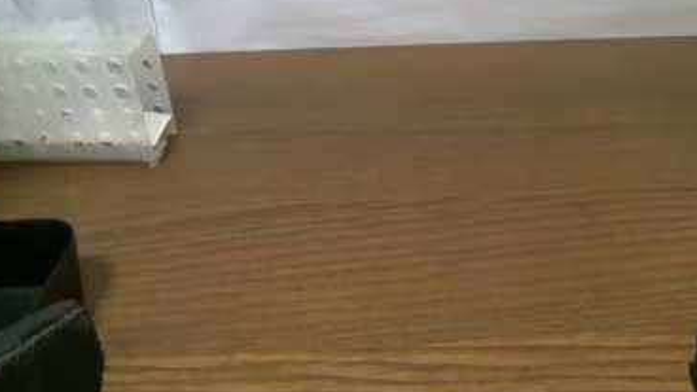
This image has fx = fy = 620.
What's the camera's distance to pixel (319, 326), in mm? It's about 329 millimetres away.
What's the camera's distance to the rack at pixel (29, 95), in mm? It's about 446 millimetres away.
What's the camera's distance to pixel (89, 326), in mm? It's about 101 millimetres away.
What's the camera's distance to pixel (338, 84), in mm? It's about 557 millimetres away.
